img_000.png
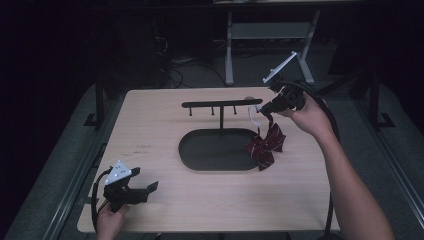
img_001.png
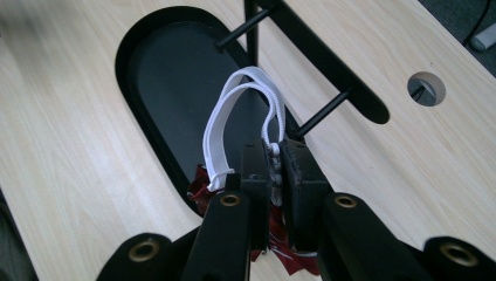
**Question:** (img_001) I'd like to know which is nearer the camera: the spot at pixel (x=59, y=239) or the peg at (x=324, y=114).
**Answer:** The peg at (x=324, y=114).

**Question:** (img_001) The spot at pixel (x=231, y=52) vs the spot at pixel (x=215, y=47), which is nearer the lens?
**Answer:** The spot at pixel (x=215, y=47).

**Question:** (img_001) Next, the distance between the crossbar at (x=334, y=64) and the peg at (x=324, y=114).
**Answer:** 2.7cm.

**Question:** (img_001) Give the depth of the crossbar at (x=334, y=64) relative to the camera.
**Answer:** 13.3cm.

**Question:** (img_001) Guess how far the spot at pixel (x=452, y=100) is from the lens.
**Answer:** 32.3cm.

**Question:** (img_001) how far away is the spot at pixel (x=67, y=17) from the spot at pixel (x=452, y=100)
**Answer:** 54.4cm.

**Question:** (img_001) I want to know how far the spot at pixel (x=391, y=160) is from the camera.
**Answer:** 30.7cm.

